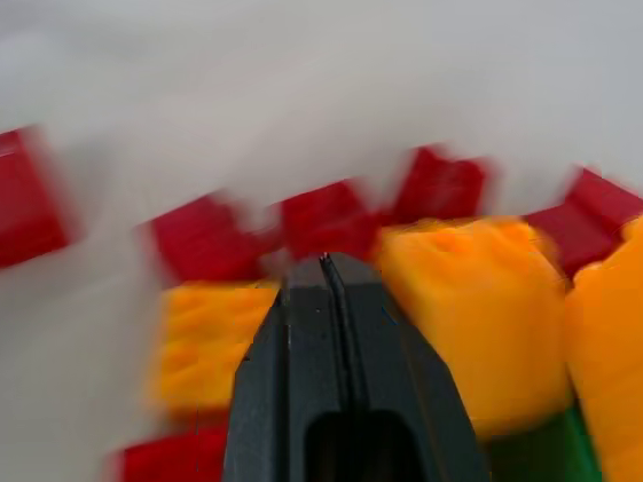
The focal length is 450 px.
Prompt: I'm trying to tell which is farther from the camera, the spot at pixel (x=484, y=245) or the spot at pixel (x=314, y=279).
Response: the spot at pixel (x=484, y=245)

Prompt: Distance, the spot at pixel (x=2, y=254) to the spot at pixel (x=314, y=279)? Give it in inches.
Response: 4.5 inches

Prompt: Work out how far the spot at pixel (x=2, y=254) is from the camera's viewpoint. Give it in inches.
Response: 5.5 inches

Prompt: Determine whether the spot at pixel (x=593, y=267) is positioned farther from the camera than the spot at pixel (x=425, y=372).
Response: yes

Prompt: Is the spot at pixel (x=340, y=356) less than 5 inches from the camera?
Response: yes

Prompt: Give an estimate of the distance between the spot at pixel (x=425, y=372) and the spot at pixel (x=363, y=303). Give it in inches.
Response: 0.6 inches

